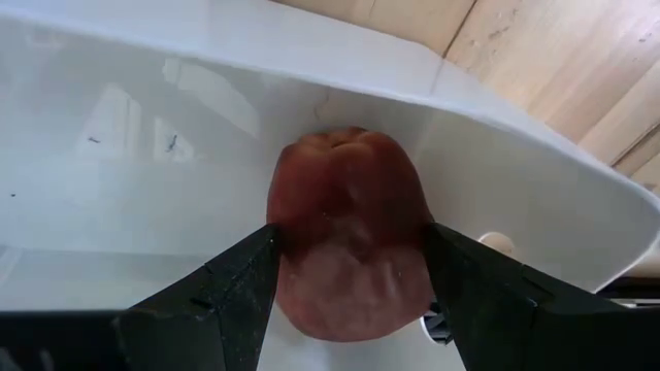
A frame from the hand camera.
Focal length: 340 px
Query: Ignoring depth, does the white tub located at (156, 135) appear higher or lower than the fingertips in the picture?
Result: In the picture, the white tub located at (156, 135) appears higher than the fingertips.
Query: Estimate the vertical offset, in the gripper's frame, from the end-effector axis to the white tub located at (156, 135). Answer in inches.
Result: It's 1.2 in up in the gripper's frame.
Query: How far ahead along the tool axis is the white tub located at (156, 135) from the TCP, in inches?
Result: I'd say 0.7 in.
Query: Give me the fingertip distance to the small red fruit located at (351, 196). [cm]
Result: About 1.7 cm.
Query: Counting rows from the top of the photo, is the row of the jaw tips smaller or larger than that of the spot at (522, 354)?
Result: The row number is smaller for the jaw tips.
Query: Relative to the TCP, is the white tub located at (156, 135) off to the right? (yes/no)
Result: No
